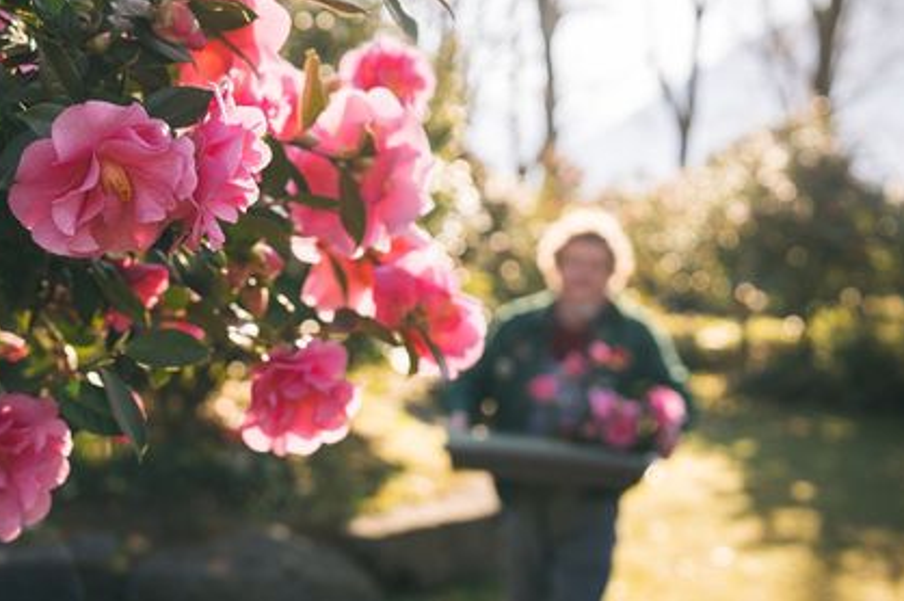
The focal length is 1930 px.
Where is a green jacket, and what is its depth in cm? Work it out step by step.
Location: (530, 353)
Edges: (446, 390), (671, 344)
Apparent size = √((671 − 446)² + (390 − 344)²) = 230 px
True size ≈ 48.0 cm
Distance from the camera = focal length × true size / apparent size = 1930 × 48.0 / 230 = 402.8 cm
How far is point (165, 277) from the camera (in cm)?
161.5
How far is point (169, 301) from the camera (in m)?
1.634
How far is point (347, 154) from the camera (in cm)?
158.6
